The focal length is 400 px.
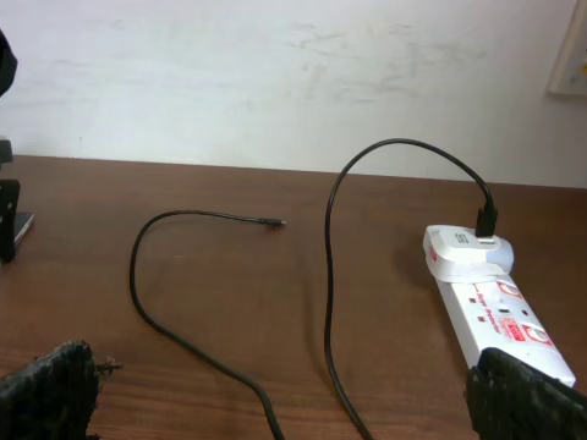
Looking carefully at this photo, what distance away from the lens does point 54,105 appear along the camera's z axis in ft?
1.937

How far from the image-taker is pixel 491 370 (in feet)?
0.290

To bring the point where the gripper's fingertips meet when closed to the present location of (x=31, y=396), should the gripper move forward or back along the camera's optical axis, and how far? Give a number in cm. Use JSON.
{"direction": "back", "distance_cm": 2.4}

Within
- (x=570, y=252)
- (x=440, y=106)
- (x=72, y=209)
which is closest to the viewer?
(x=570, y=252)

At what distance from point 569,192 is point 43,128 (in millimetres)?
818

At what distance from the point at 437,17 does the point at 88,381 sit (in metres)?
0.567

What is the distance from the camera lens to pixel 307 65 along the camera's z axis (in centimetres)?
54.7

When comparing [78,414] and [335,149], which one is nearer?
[78,414]

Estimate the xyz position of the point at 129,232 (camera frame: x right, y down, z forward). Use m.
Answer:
(-0.189, 0.015, 0.453)

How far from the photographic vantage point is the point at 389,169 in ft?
2.039

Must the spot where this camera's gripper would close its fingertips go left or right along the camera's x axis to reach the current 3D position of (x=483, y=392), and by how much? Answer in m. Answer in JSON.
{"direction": "right", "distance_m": 0.045}

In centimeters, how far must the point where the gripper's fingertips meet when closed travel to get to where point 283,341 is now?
23.8

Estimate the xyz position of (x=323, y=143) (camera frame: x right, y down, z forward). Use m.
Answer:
(0.045, -0.116, 0.604)

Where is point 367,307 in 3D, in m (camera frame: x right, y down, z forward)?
(0.067, 0.080, 0.364)

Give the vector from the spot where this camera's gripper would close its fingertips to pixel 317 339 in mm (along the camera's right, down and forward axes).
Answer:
(21, 64, 233)

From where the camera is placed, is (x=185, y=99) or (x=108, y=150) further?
(x=108, y=150)

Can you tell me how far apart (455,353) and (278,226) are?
23.9 centimetres

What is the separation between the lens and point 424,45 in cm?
52.9

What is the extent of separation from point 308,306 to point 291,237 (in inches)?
4.49

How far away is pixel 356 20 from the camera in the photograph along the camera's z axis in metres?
0.517

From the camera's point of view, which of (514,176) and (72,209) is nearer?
(72,209)

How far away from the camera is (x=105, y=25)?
1.739 feet

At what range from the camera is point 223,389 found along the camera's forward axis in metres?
0.282

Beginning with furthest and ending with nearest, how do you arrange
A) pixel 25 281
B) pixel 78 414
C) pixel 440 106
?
pixel 440 106
pixel 25 281
pixel 78 414

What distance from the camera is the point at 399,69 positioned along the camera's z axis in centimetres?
54.6

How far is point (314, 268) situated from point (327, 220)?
0.089 meters

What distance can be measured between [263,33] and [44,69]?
0.323 meters
